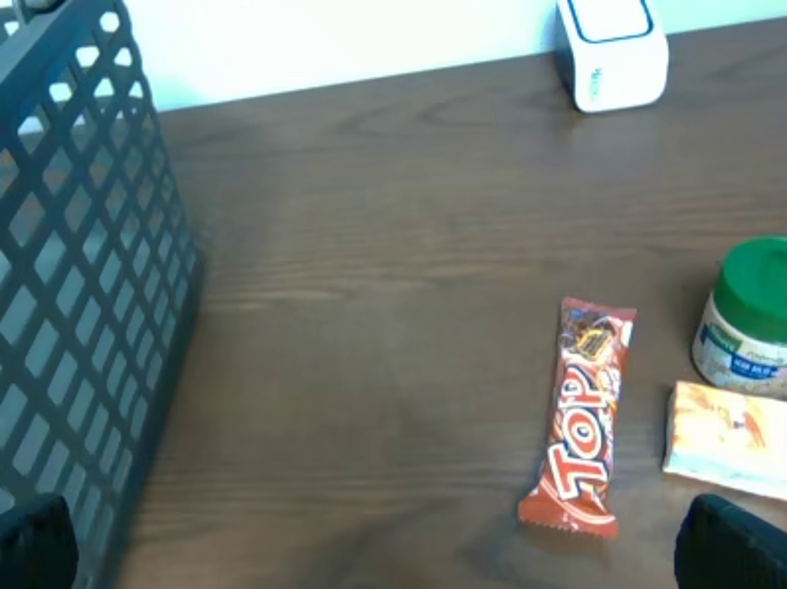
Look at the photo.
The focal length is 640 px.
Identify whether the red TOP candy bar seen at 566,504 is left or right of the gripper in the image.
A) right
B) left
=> A) right
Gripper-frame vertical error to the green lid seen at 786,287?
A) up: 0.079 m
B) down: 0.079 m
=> B) down: 0.079 m
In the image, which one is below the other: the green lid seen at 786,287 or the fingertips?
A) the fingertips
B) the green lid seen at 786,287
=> A) the fingertips
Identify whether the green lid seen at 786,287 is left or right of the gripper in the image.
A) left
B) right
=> B) right
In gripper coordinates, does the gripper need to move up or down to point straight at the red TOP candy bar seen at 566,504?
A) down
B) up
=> A) down
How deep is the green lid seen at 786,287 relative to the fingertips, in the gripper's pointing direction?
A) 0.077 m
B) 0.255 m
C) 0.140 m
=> B) 0.255 m
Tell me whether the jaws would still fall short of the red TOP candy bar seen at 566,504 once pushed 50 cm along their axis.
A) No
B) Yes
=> A) No
